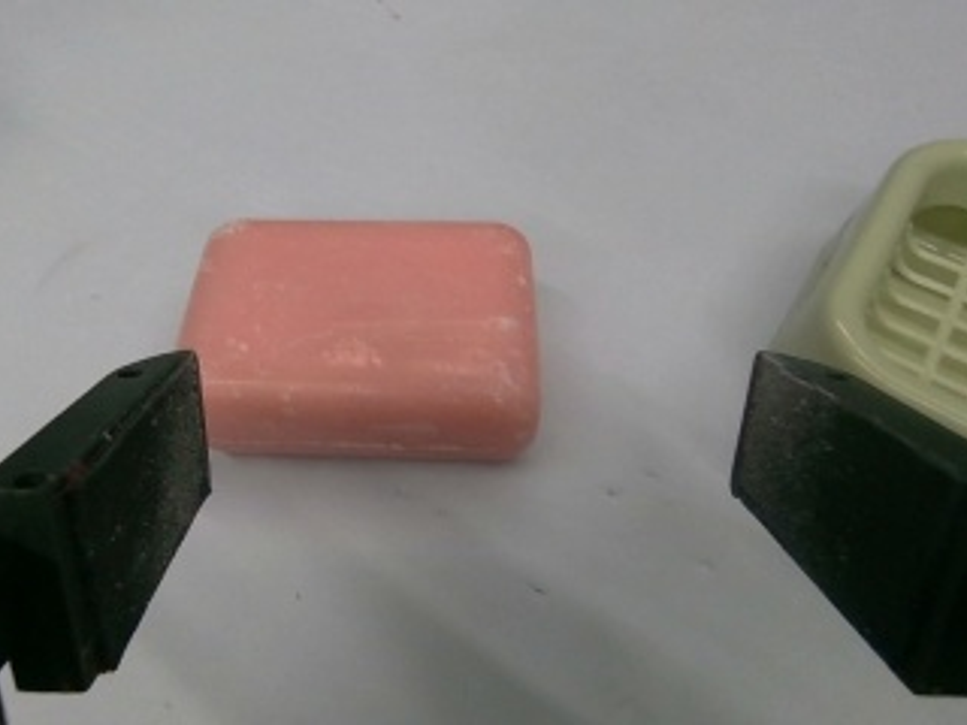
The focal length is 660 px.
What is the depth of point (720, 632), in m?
0.13
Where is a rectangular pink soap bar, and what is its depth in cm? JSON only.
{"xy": [361, 324], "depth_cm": 13.7}
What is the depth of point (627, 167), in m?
0.20
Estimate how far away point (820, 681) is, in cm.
12.4
